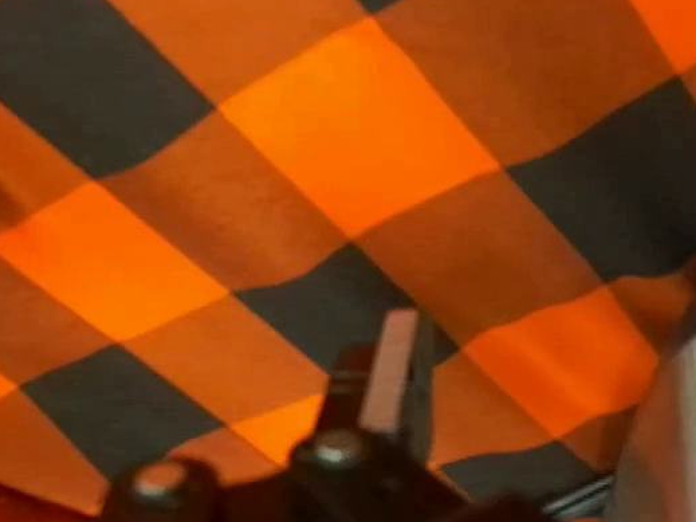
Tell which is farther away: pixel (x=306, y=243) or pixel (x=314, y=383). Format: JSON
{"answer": "pixel (x=314, y=383)"}
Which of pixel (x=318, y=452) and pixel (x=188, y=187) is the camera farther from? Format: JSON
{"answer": "pixel (x=188, y=187)"}
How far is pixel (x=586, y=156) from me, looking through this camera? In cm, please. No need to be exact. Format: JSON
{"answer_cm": 18}
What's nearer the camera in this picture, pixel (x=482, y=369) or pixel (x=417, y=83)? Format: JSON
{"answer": "pixel (x=417, y=83)"}
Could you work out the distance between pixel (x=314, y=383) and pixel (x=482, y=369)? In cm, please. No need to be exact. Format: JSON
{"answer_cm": 5}
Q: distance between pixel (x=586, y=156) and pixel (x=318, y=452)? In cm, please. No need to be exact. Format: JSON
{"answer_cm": 9}
